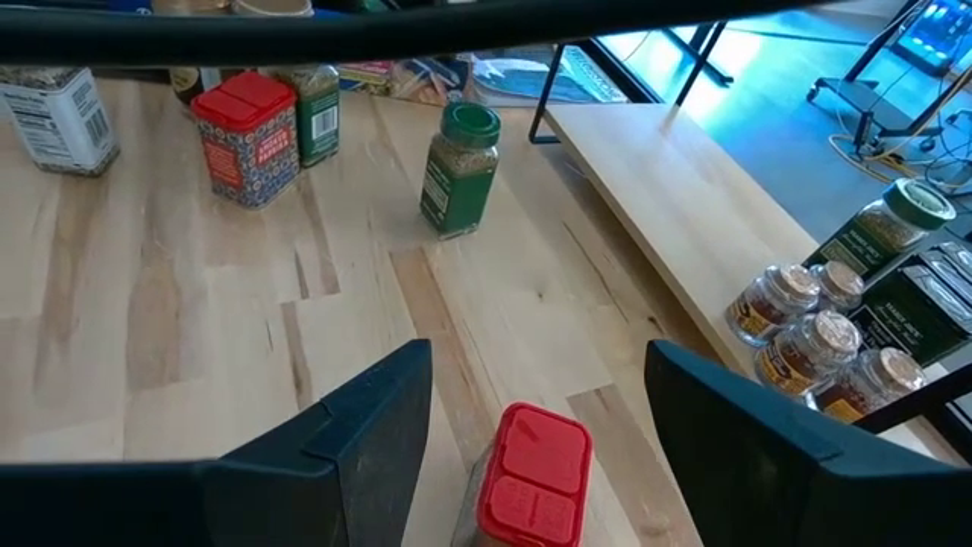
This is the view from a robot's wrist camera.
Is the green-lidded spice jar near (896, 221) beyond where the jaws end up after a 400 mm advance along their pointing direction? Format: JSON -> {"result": false}
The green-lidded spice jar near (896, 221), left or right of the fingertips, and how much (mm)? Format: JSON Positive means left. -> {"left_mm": -285}
